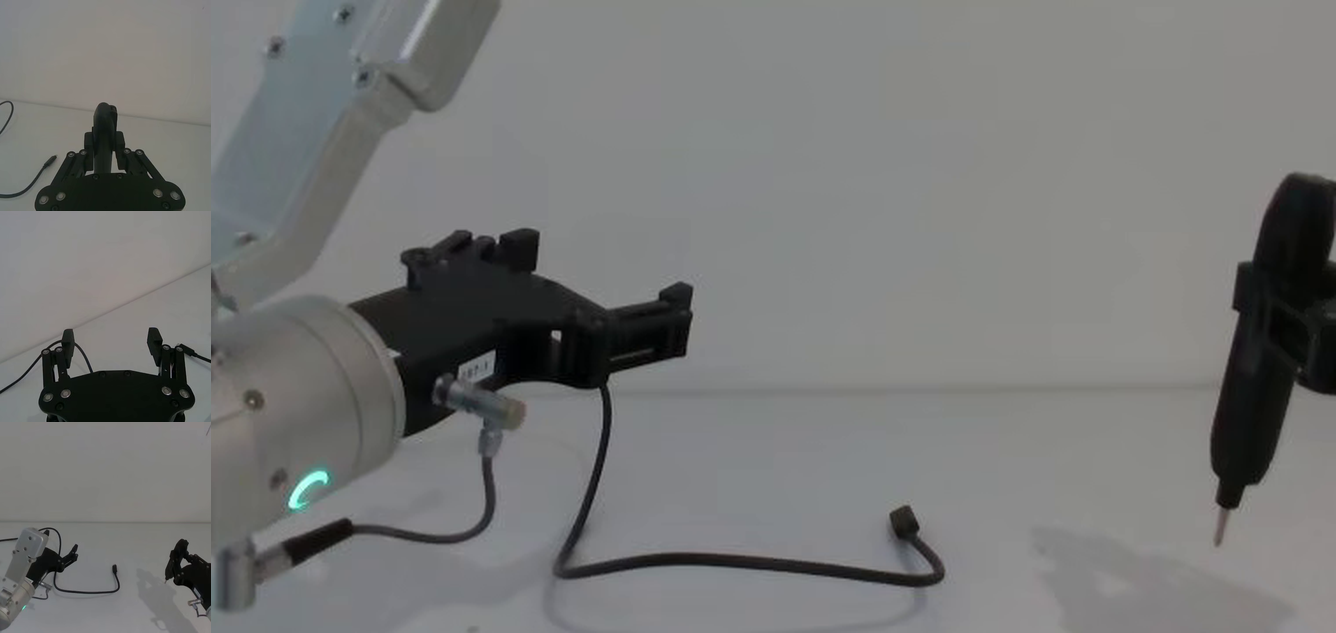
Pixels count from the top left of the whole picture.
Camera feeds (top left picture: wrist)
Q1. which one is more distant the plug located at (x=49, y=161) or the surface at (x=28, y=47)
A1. The surface at (x=28, y=47)

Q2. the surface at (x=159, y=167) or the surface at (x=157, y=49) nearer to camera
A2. The surface at (x=159, y=167)

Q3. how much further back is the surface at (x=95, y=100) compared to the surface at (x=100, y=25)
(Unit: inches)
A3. 4.2 inches

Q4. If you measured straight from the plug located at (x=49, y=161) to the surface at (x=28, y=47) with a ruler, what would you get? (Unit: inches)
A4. 14.1 inches

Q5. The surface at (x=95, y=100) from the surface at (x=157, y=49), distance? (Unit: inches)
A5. 9.2 inches

